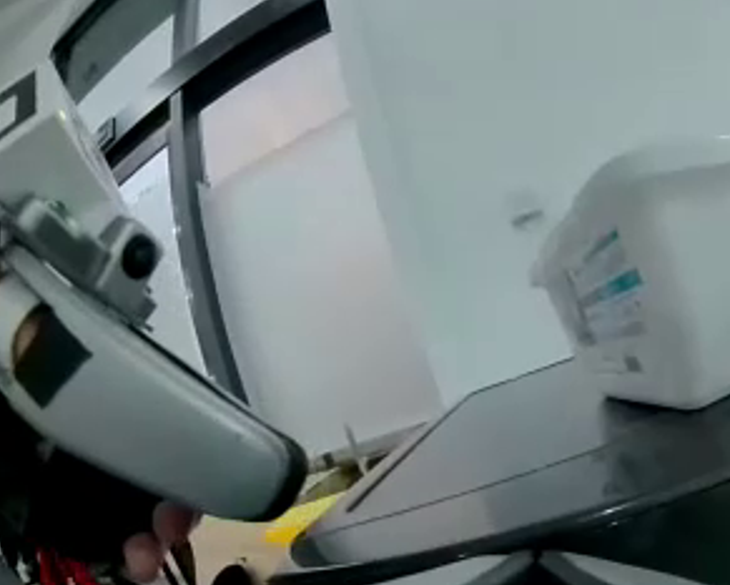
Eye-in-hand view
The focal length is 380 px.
ok so the surface at (603,99) and the surface at (214,214), which one is further away from the camera in this shot -> The surface at (214,214)
Please tell me the depth of the surface at (625,400) as seen from the camera. Report lengths in millimeters. -> ~150mm
When you look at this picture and think about how far things are from the camera, which would you say is nearer, the white detergent tub at (671,279) or the surface at (189,350)? -> The white detergent tub at (671,279)
